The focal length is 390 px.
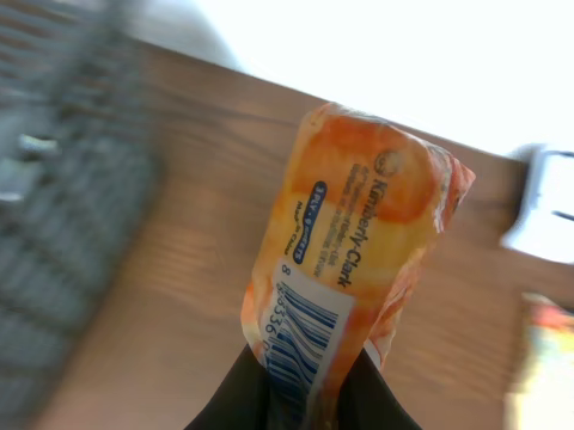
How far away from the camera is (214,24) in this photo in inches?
20.31

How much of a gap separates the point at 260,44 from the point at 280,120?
10.3 cm

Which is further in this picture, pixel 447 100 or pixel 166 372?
pixel 447 100

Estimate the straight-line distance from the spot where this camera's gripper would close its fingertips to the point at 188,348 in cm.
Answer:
34.0

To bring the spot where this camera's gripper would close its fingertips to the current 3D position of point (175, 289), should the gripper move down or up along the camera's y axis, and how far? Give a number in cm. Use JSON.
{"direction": "down", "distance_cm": 4.8}

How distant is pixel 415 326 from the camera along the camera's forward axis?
43.9cm

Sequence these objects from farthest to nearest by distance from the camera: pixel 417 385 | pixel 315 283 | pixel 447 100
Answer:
pixel 447 100 > pixel 417 385 > pixel 315 283

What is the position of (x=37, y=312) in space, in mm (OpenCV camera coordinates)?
(-211, 82, 330)

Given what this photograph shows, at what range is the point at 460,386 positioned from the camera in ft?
1.358

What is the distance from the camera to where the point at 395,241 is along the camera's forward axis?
0.207ft

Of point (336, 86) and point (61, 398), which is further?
point (336, 86)

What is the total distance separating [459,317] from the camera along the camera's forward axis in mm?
450

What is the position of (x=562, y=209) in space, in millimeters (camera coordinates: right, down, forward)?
(335, -7, 461)

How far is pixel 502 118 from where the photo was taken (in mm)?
505

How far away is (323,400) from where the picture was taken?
6.9cm

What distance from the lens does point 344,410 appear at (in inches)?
2.48

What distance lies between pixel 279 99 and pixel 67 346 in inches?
16.07

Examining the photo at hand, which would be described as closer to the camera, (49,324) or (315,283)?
(315,283)

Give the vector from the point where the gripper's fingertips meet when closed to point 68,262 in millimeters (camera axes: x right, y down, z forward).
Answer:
(-195, 8, 251)

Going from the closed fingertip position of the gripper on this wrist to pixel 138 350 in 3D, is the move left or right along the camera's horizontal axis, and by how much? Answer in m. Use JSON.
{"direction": "left", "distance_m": 0.152}

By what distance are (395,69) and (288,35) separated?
0.469 feet

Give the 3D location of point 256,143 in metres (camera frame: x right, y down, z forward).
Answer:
(-0.041, -0.097, 0.530)

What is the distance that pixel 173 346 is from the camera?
1.316 feet

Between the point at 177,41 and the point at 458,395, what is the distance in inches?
22.83

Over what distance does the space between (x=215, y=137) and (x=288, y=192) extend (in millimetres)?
478

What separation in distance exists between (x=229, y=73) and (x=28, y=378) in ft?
1.482

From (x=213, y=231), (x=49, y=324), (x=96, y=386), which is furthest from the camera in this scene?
(x=213, y=231)
